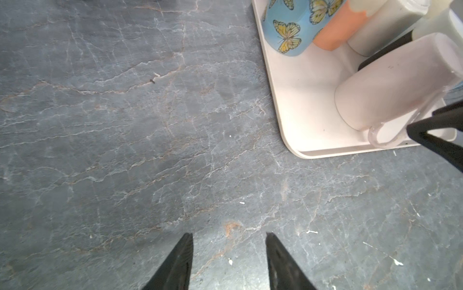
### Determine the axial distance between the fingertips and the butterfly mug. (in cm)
18.5 cm.

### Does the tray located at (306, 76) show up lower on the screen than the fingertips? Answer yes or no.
No.

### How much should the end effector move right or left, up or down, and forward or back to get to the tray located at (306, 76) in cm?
It needs 12.0 cm to the right, 6.7 cm up and 20.4 cm forward.

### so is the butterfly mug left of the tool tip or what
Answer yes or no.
No.

